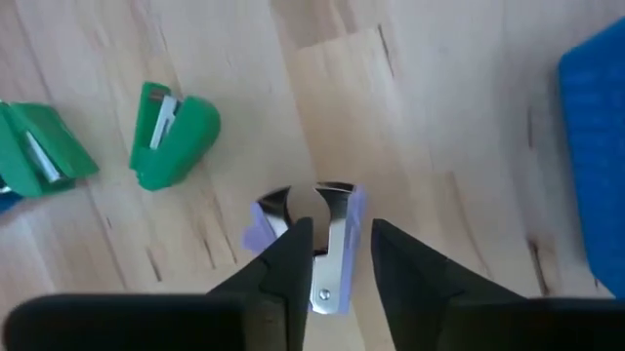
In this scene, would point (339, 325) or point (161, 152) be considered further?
point (339, 325)

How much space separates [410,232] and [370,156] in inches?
1.43

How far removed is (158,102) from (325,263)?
8.8 centimetres

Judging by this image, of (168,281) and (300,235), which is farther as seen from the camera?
(168,281)

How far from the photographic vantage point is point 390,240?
84mm

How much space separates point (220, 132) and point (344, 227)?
0.06 m

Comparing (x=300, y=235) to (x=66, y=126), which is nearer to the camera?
(x=300, y=235)

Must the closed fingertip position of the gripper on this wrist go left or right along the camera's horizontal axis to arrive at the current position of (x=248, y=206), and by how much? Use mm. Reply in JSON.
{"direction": "left", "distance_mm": 38}

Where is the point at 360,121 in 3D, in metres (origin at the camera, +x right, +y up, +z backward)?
(0.019, 0.022, -0.126)

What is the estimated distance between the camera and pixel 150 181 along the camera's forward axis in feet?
0.39

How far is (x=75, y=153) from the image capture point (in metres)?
0.13

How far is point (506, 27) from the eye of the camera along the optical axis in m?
0.12

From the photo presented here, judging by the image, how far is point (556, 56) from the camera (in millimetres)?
118

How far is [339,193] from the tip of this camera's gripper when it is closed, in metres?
0.02

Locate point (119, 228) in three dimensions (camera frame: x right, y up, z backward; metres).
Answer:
(-0.086, -0.023, -0.139)

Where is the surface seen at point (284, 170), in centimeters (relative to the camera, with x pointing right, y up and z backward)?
(-1.2, 0.3, -13.1)

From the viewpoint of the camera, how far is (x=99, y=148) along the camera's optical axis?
134 mm

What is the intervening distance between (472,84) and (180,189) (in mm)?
126

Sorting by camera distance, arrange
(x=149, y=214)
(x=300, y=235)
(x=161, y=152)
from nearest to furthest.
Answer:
(x=300, y=235) → (x=161, y=152) → (x=149, y=214)

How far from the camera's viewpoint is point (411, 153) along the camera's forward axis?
0.13 metres

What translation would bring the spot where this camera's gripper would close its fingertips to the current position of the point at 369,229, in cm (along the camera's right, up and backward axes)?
(1.3, -0.3, -2.4)

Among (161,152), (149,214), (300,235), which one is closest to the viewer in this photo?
(300,235)

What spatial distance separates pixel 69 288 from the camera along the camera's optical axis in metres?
0.14

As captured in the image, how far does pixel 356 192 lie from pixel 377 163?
15mm

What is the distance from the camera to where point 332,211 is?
0.12 meters

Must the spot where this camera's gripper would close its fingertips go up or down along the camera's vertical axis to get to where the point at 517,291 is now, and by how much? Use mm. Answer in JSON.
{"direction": "down", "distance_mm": 30}

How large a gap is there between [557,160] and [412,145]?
0.187ft
